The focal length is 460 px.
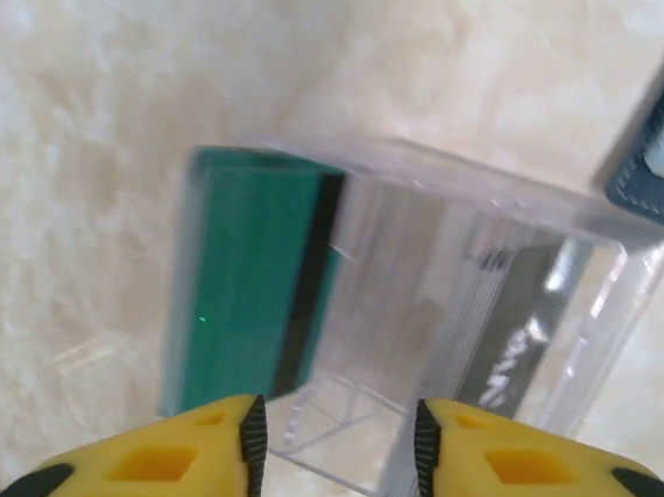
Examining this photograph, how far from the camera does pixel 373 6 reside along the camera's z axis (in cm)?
16.4

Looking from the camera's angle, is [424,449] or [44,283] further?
[44,283]

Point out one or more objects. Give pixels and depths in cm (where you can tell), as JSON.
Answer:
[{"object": "teal-green card", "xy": [252, 282], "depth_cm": 13.6}, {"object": "clear plastic box", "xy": [440, 306]}]

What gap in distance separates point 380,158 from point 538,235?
77 millimetres

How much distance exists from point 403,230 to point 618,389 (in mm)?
92

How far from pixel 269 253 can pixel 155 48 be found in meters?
0.140

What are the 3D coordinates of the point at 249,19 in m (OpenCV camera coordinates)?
(-0.034, -0.094, 0.189)

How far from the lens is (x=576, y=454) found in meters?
0.067

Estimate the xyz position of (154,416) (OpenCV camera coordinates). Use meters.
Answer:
(-0.109, 0.103, 0.283)

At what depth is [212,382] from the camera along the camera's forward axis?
144 mm

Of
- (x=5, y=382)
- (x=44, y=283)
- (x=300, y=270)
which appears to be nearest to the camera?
(x=300, y=270)

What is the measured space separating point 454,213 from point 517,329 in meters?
0.052

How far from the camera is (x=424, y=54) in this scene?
6.29 inches

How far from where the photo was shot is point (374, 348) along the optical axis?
195 mm

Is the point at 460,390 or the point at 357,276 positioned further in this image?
the point at 357,276

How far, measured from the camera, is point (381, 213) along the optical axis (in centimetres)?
18.0

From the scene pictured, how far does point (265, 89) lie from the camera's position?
193 mm

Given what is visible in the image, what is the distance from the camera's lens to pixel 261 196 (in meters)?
0.125
